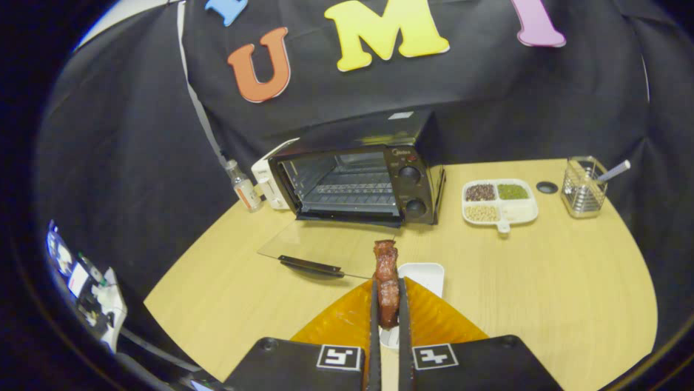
Quick one: depth of the toaster oven at (361, 180) (inches)?
23.6

Quick one: depth of the wooden table at (561, 287) (inches)?
8.4

Quick one: depth of the surface at (533, 64) (inches)?
16.0

Quick one: depth of the surface at (305, 72) (inches)?
27.7

Quick one: depth of the surface at (231, 319) (inches)?
14.1

Quick one: depth of the surface at (269, 32) (inches)?
25.3

Work out which of the surface at (253, 143) and the surface at (543, 257) is closer to the camera.
surface at (543, 257)

Please compute the straight-line distance between the wooden table at (561, 287) and the toaster oven at (361, 180). In inches, please.
20.2

